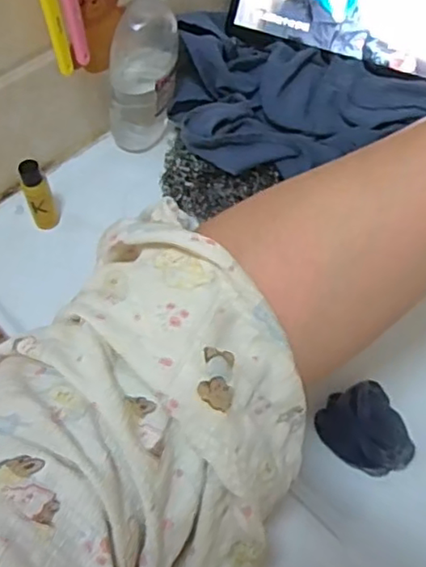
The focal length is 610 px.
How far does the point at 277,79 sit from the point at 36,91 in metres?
0.216

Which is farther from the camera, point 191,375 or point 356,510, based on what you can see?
point 356,510

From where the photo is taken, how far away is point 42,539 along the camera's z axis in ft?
0.696

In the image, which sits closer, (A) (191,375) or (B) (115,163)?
(A) (191,375)

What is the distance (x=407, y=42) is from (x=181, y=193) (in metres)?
0.248

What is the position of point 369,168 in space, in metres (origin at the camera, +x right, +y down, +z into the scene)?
(0.076, -0.057, 0.307)

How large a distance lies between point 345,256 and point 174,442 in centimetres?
11.6

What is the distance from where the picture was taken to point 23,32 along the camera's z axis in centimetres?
45.3

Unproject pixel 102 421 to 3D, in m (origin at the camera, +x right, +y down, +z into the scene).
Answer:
(-0.044, 0.054, 0.246)

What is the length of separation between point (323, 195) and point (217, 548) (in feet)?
0.564

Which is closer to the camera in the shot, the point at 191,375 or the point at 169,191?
the point at 191,375

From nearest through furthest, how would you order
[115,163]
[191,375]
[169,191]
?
[191,375] → [169,191] → [115,163]

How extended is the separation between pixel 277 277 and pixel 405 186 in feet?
0.249

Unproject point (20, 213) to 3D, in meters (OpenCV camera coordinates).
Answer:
(-0.175, -0.064, 0.541)

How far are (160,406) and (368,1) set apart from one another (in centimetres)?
45.1

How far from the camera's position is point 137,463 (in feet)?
0.811

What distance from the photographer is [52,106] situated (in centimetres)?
52.2

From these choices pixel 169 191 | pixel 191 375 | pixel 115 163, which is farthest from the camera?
pixel 115 163

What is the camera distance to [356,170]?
1.012 feet

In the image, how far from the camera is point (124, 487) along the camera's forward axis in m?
0.244

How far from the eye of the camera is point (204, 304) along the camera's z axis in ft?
0.915

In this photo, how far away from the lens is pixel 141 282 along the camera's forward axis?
287mm

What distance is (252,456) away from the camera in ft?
0.926
